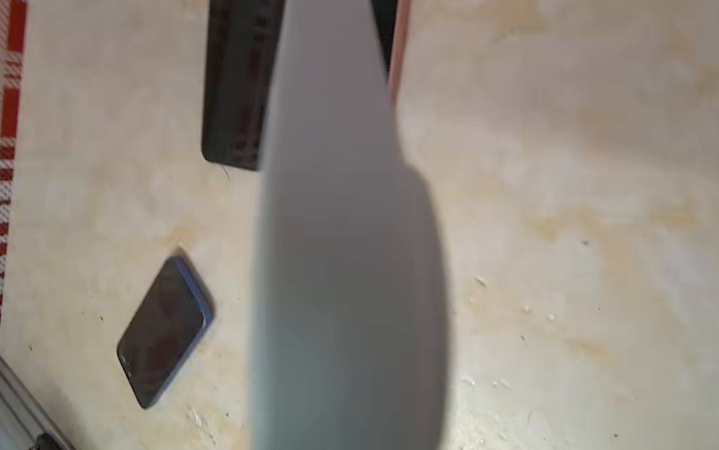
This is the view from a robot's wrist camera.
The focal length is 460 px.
Query: Quick one: depth of point (84,2)?
Result: 17.8 inches.
Query: Quick one: depth of point (99,364)?
Result: 19.4 inches.
Query: Quick one: depth of point (694,436)?
Result: 9.2 inches.
Query: Quick one: depth of point (53,219)?
Result: 20.6 inches.
Query: Quick one: depth of point (486,200)?
Result: 10.4 inches.
Query: Quick one: depth of point (239,45)?
Result: 13.1 inches.
Query: How much distance separates the camera from point (687,310)?
Result: 9.0 inches.
Query: I'd like to know the distance between point (99,364) and point (486,200).
Result: 17.9 inches.
